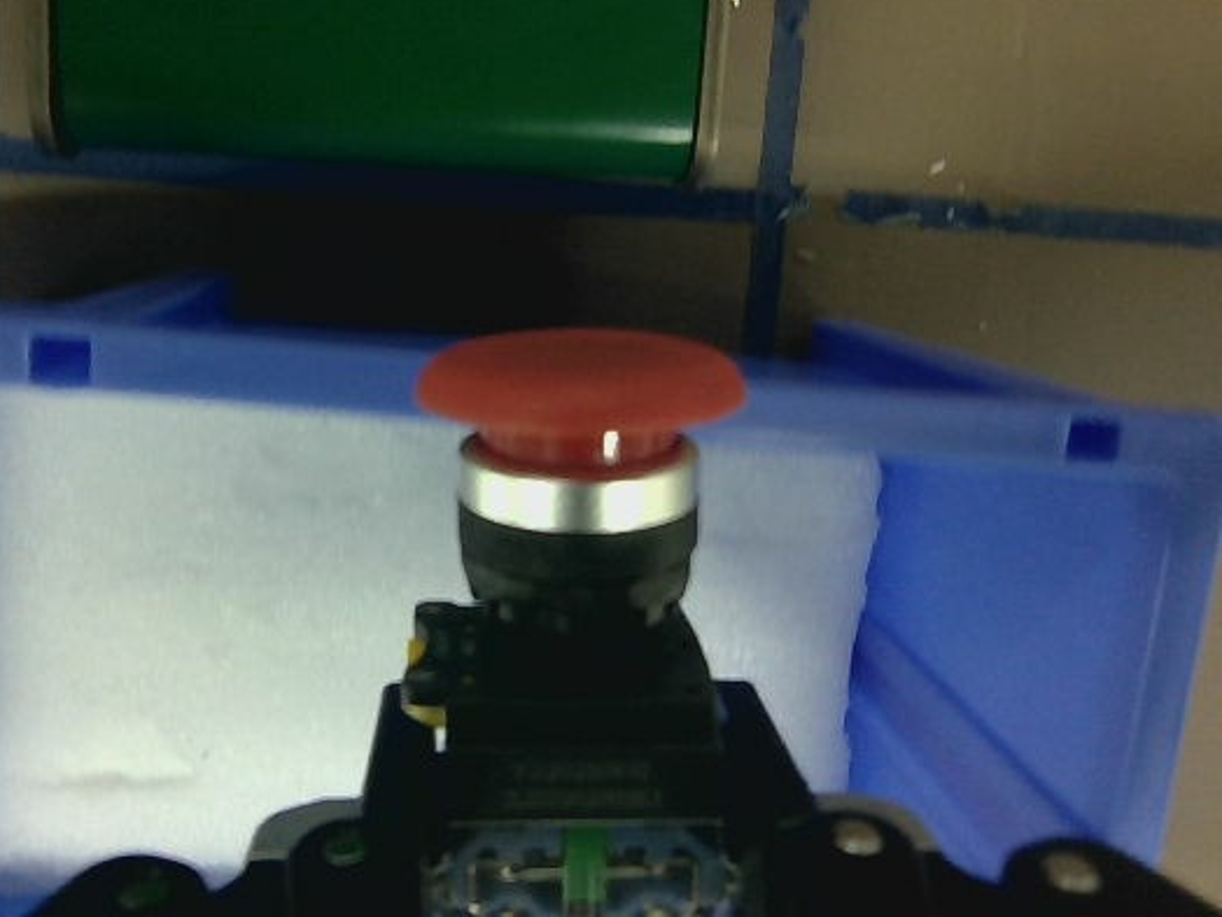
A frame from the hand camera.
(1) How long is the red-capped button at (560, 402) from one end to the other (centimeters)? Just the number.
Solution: 4.1
